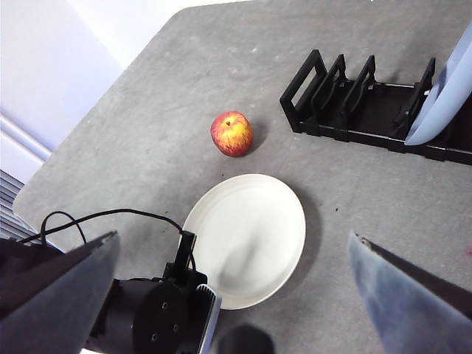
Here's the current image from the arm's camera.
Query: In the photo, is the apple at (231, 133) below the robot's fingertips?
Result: Nope
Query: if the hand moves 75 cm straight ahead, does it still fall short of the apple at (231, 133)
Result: Nope
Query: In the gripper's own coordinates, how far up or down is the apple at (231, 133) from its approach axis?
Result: 6.1 cm down
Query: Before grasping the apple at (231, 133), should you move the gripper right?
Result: Nope
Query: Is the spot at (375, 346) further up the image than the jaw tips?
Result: Nope
